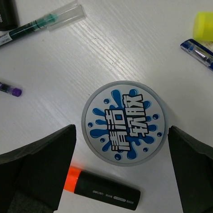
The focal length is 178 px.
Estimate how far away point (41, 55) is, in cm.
19.7
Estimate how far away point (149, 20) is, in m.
0.18
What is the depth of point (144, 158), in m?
0.13
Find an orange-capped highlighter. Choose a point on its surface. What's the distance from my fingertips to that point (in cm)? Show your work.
Where the fingertips would meet: pixel (121, 129), depth ≈ 14.9 cm
Orange-capped highlighter: pixel (101, 190), depth ≈ 19.6 cm
Forward = object depth - fingertip depth = 19.6 - 14.9 = 4.7 cm
Right of the fingertips ≈ -2.4 cm
Down from the fingertips ≈ 7.4 cm
Straight-line distance = √(forward² + right² + down²) = √(4.7² + (-2.4)² + 7.4²) = 9.1 cm
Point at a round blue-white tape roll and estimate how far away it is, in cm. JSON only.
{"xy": [124, 123], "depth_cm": 12.8}
